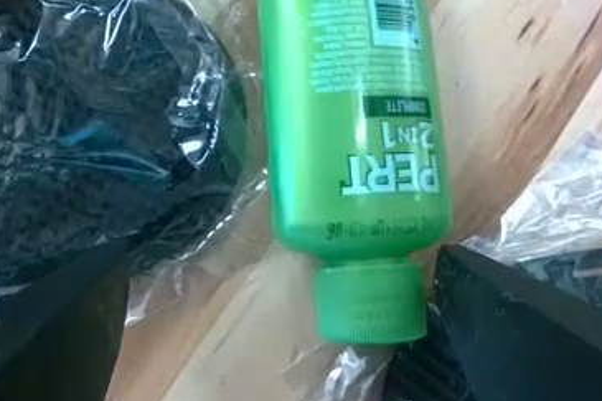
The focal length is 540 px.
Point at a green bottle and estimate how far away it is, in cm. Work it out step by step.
Pixel: (363, 202)
Opposite edges: (268, 118), (437, 106)
Apparent span = √((437 - 268)² + (118 - 106)²) = 169 px
Actual span ≈ 3.5 cm
Depth = focal length × actual span / apparent span = 540 × 3.5 / 169 = 11.2 cm
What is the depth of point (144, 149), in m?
0.120
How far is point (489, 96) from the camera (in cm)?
13.3
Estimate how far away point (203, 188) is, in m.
0.122
